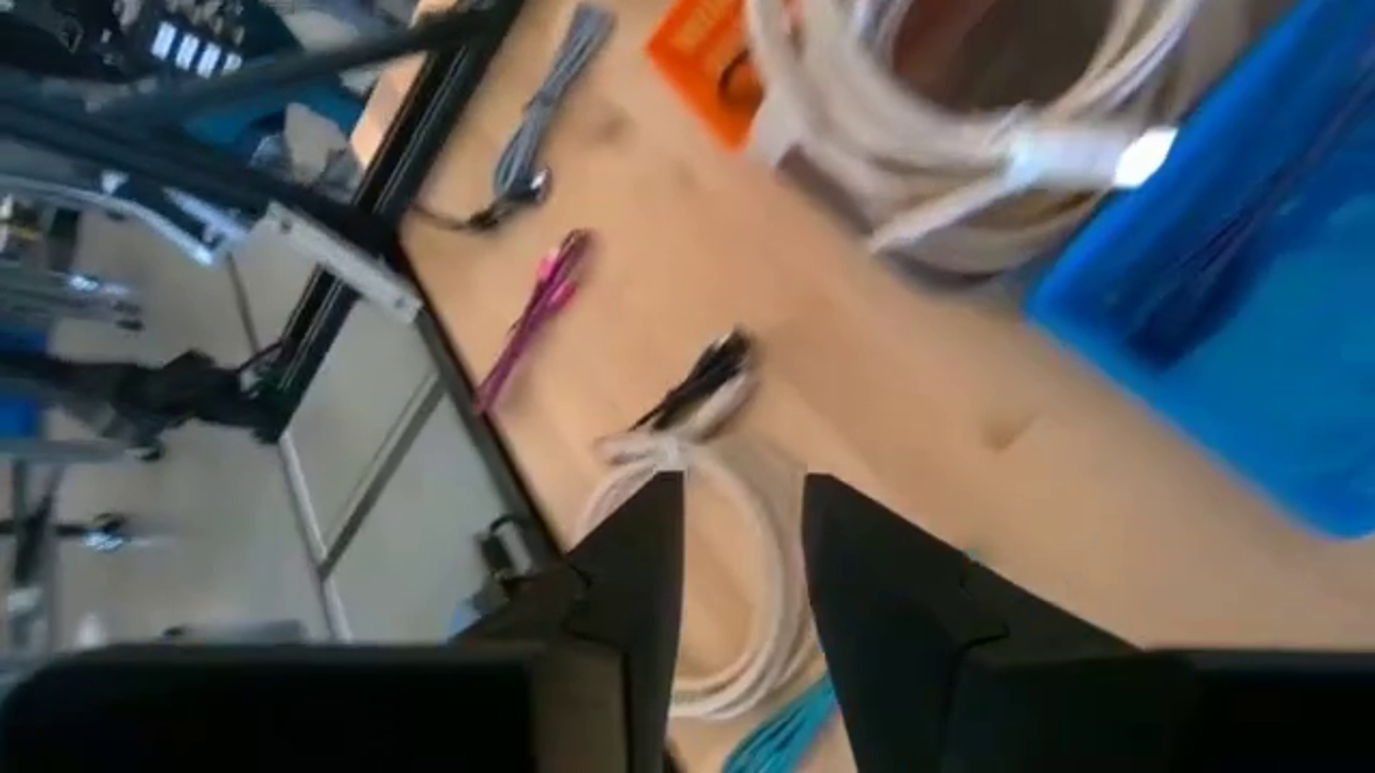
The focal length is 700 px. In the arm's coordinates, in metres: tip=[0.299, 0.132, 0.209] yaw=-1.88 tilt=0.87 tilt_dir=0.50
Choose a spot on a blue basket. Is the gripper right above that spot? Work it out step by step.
Blue basket: pixel (1206, 290)
Going straight down, the gripper lands at: (1076, 516)
Error right in the image ~ 0.051 m
Error up in the image ~ 0.083 m
Image right, in the arm's axes = (cos(yaw), sin(yaw)) = (cos(-1.88), sin(-1.88)) = (-0.304, -0.953)
Image up, in the arm's axes = (-sin(yaw), cos(yaw)) = (0.953, -0.304)
Move = error right * image right + error up * image up = 0.051 * (-0.304, -0.953) + 0.083 * (0.953, -0.304) = (0.064, -0.074) m
Goal = tip + move = (0.299, 0.132) + (0.064, -0.074) = (0.363, 0.058) m
Distance to move = sqrt(0.064**2 + (-0.074)**2) = 0.098 m
Lined up (within 0.02 m)? 0.098 >= 0.02, so no
